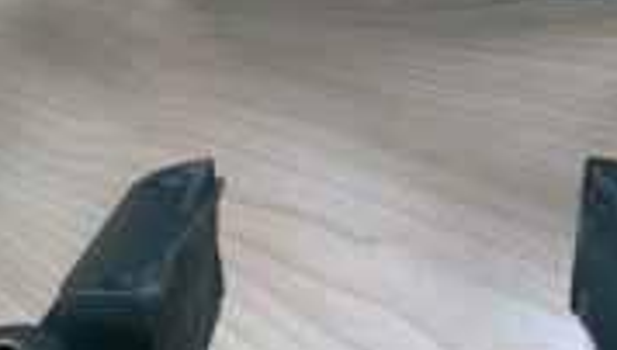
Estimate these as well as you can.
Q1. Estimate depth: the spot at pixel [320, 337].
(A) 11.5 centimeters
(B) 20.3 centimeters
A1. (B)

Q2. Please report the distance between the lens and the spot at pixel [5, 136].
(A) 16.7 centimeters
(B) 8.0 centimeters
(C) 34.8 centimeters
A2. (C)

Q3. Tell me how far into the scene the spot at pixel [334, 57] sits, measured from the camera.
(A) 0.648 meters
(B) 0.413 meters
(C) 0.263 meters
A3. (C)

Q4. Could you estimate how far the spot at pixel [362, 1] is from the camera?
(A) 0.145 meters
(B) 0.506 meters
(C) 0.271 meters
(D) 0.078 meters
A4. (C)

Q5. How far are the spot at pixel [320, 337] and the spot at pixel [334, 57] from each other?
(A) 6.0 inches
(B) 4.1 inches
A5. (B)

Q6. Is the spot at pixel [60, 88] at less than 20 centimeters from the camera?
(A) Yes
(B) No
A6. (B)

